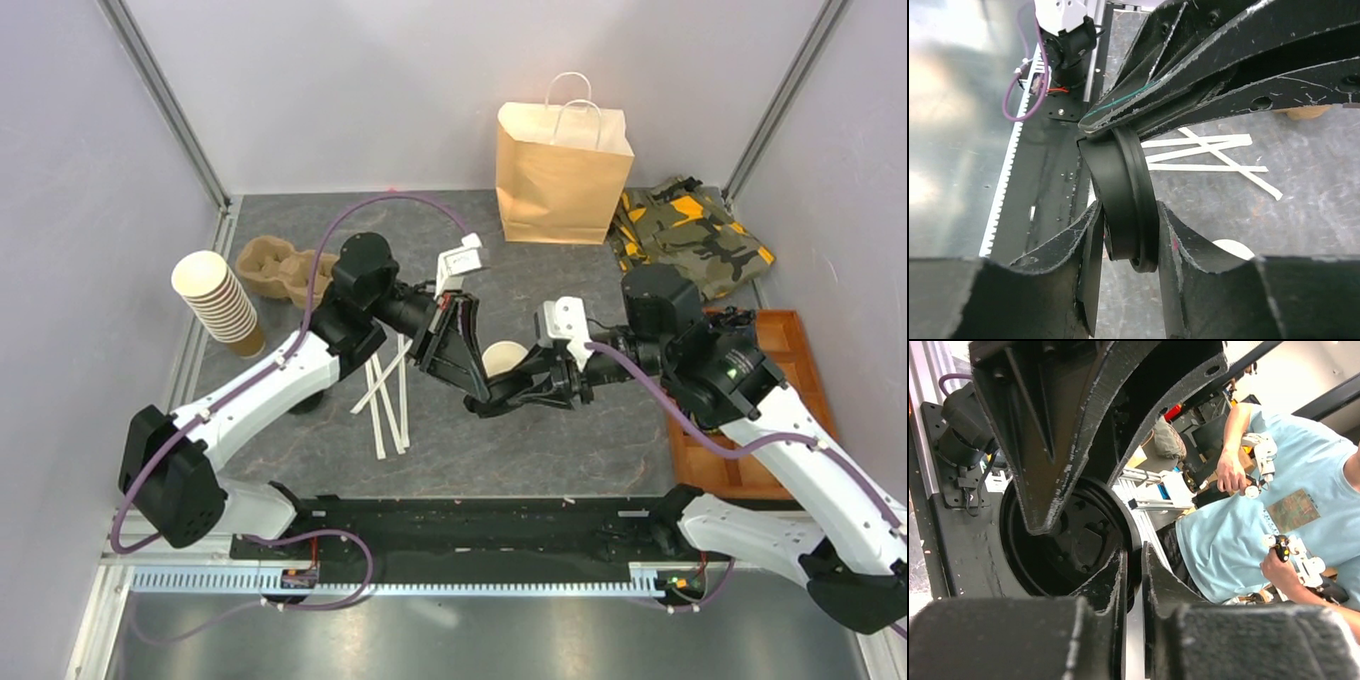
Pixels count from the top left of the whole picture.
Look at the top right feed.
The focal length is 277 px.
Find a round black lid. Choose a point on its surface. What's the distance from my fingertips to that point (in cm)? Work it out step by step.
Where the fingertips would meet: pixel (1129, 208), depth ≈ 14.9 cm
Round black lid: pixel (1124, 191), depth ≈ 13.0 cm
Ahead = object depth - fingertip depth = 13.0 - 14.9 = -1.9 cm
Right of the fingertips ≈ -0.2 cm
Down from the fingertips ≈ -1.1 cm
Distance = sqrt(ahead^2 + right^2 + down^2) = sqrt((-1.9)^2 + (-0.2)^2 + (-1.1)^2) = 2.2 cm
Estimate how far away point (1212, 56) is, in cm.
10.6
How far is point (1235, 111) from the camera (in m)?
0.128
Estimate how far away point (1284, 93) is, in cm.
11.7
